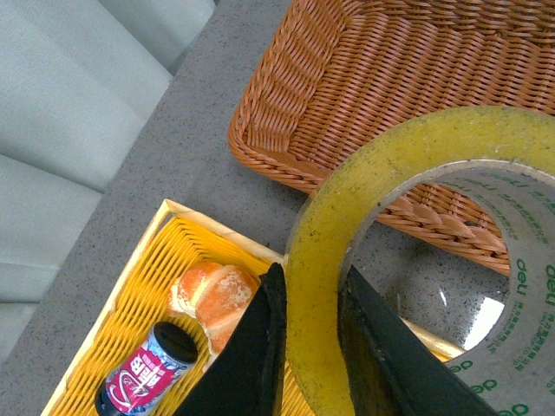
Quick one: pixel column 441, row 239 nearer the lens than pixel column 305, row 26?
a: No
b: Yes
b
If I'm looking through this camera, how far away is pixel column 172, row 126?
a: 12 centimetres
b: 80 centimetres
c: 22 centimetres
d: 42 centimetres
d
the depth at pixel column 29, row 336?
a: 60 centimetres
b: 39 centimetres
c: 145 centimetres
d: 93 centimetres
b
